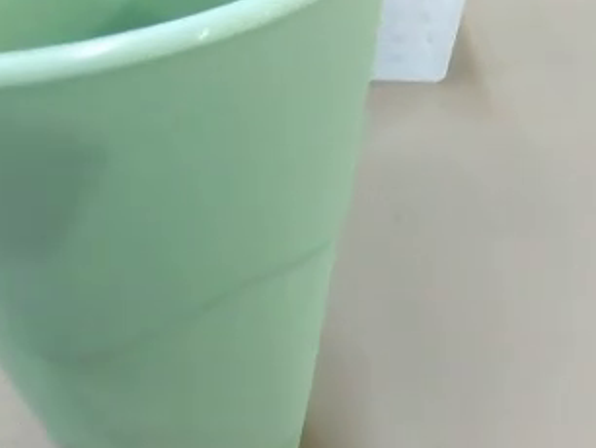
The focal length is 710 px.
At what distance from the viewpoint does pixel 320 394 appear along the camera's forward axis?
0.708ft

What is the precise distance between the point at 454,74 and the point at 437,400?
0.587 ft

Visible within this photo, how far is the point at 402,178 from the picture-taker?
284mm

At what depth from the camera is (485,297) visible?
0.24m

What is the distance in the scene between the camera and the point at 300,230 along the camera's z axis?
10.1 cm

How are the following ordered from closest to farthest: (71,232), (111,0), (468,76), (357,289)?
(71,232)
(111,0)
(357,289)
(468,76)

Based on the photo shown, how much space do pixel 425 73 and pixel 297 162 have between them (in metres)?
0.25

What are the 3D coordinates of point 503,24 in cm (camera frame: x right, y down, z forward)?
(11.6, -11.1, 37.4)

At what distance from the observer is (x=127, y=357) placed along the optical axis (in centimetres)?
10.2

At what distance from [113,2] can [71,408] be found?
0.259 feet

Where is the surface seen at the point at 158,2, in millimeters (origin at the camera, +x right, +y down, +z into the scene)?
(-27, -44, 134)

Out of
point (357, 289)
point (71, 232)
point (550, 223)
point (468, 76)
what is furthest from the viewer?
point (468, 76)

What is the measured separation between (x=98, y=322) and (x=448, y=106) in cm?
25.4

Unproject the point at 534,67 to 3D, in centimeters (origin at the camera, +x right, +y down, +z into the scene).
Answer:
(12.2, -8.1, 34.4)

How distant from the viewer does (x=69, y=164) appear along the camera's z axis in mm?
72

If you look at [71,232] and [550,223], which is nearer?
[71,232]

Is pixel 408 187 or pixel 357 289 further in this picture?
pixel 408 187

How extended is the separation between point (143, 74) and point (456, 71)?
11.60 inches

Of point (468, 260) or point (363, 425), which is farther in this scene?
point (468, 260)

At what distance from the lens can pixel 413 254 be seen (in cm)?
25.6

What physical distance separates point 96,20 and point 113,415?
77 mm

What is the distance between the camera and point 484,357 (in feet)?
0.74

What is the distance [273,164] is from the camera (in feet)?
0.28
